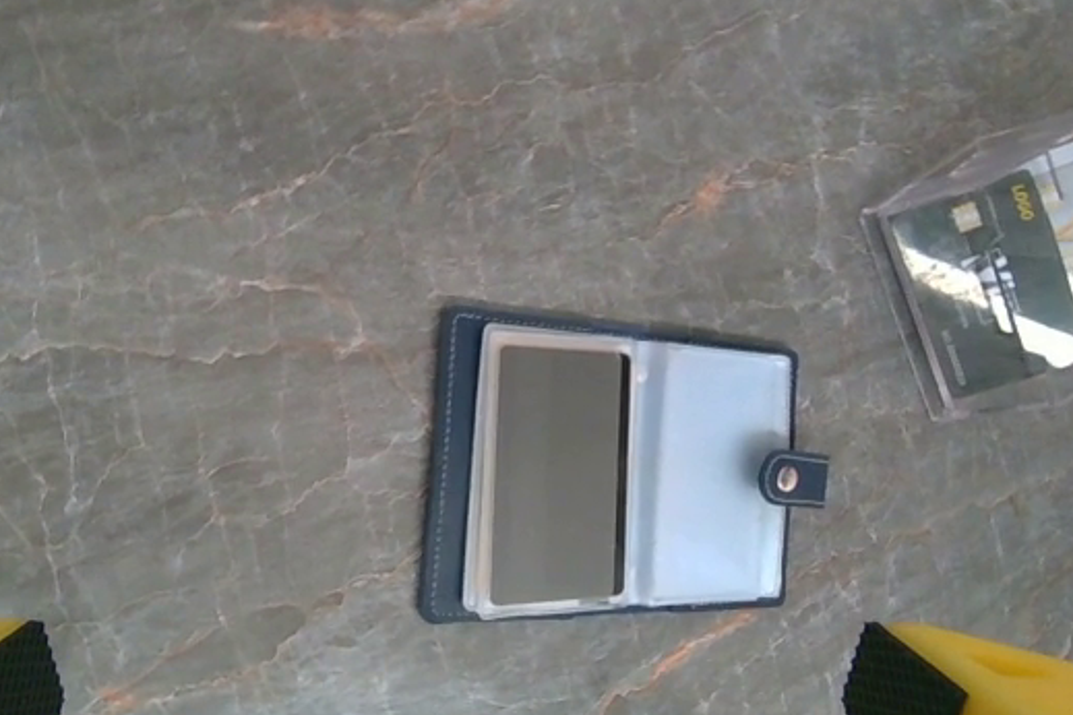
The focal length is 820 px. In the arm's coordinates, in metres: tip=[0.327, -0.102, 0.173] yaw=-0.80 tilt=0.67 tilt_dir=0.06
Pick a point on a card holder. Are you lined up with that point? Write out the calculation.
Card holder: pixel (619, 472)
Going straight down, the gripper lands at: (206, 500)
Offset right in the picture ≈ 0.139 m
Offset up in the picture ≈ 0.003 m
Picture right, in the arm's axes = (cos(yaw), sin(yaw)) = (cos(-0.80), sin(-0.80)) = (0.697, -0.717)
Picture up, in the arm's axes = (-sin(yaw), cos(yaw)) = (0.717, 0.697)
Move = offset right × picture right + offset up × picture up = 0.139 × (0.697, -0.717) + 0.003 × (0.717, 0.697) = (0.099, -0.098) m
New position = tip + move = (0.327, -0.102) + (0.099, -0.098) = (0.426, -0.200) m
Distance to move = √(0.099² + (-0.098)²) = 0.139 m
Lined up (within 0.02 m)? 0.139 ≥ 0.02, so no
